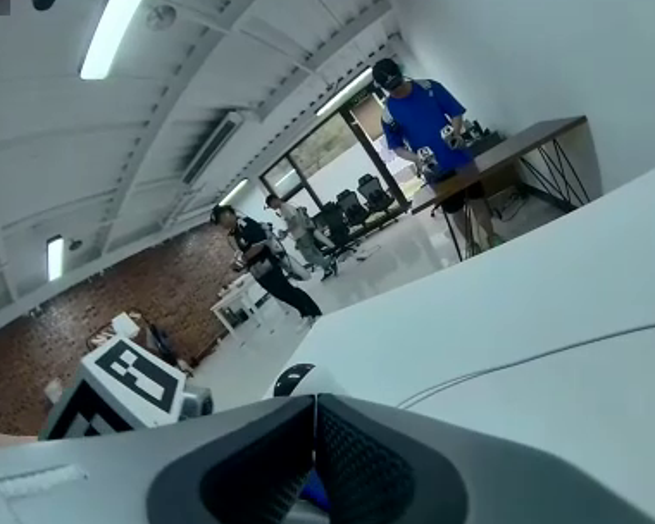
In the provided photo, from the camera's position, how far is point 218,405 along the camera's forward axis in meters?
2.30

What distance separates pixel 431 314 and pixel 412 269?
232.3cm

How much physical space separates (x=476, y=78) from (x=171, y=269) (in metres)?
5.18

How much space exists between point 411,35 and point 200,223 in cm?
506.3

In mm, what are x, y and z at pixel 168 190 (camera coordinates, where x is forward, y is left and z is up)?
(3727, 2545, 1160)

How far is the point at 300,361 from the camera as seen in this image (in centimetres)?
52.3

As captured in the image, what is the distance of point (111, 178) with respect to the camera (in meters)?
2.53

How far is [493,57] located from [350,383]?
2095 mm

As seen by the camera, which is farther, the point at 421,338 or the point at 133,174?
the point at 133,174

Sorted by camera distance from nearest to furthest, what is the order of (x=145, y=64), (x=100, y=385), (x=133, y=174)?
(x=100, y=385) < (x=145, y=64) < (x=133, y=174)

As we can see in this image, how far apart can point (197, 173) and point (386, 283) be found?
117.73 inches

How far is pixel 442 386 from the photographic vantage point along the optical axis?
0.25 m

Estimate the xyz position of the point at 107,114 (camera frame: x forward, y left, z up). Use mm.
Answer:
(1720, 1936, 1327)

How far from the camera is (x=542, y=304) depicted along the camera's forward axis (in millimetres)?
253

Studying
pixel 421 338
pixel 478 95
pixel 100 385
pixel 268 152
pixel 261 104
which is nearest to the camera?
pixel 100 385

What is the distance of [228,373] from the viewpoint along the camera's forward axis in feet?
9.76

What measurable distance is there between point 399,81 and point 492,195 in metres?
1.68

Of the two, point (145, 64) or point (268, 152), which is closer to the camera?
point (145, 64)

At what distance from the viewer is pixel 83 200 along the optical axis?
241.1cm

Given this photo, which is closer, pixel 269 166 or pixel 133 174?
pixel 133 174

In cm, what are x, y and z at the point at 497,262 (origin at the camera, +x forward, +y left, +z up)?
(39.1, -28.0, 0.0)

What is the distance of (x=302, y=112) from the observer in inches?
162.60

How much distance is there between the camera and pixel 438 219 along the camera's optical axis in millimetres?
3392
